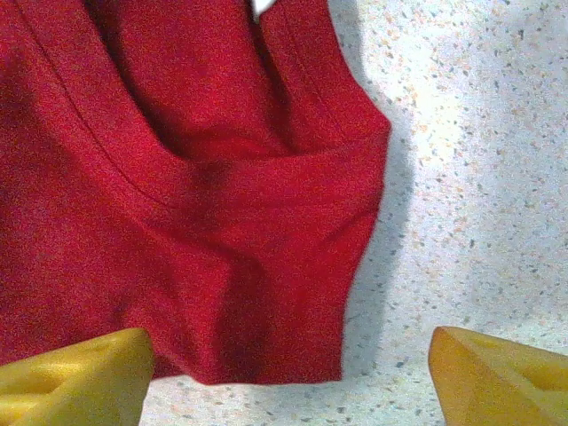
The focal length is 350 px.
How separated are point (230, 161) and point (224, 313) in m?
0.062

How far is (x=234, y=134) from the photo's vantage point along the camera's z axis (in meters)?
0.139

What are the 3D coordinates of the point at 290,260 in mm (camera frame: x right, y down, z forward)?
(2, 19, 147)

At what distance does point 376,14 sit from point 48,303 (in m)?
0.188

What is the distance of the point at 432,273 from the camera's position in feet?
0.569

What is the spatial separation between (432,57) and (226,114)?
10.7cm

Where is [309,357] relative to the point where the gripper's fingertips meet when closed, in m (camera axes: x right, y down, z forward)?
(0.009, 0.028, 0.062)

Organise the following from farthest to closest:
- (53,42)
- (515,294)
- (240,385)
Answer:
(515,294) → (240,385) → (53,42)

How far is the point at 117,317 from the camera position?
0.137 meters

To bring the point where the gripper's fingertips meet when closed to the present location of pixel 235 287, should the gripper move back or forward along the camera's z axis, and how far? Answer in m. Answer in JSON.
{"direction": "forward", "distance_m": 0.051}

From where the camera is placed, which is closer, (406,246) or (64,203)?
(64,203)

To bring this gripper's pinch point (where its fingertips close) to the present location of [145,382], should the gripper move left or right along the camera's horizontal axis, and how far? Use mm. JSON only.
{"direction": "left", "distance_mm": 38}

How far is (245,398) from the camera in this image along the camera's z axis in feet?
0.525

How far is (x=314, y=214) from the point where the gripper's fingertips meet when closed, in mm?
61

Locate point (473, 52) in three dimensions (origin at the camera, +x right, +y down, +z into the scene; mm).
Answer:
(94, -82, 172)

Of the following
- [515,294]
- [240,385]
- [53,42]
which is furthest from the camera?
[515,294]

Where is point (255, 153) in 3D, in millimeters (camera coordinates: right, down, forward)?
(-12, -25, 139)

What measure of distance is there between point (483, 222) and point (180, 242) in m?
0.148

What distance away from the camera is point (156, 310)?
139 millimetres

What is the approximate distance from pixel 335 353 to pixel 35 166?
0.144m

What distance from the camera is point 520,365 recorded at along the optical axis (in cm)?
6.9

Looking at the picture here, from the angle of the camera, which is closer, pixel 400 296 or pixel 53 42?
pixel 53 42

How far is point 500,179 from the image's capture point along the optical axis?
17.7 cm

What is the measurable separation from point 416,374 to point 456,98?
13.9cm

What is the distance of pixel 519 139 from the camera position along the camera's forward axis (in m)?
0.178

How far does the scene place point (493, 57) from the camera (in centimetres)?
17.4

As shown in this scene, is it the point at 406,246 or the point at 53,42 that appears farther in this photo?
the point at 406,246
